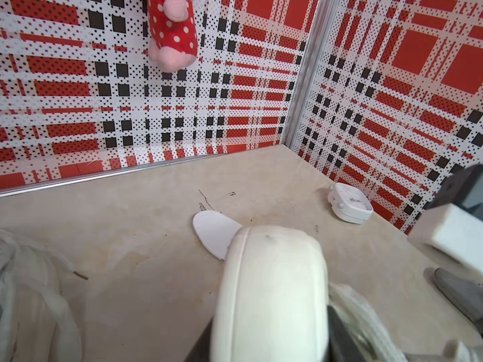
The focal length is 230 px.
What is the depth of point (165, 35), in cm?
33.8
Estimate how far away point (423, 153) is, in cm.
53.7
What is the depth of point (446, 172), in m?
0.513
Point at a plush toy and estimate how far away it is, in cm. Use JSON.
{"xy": [173, 44], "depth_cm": 34.1}
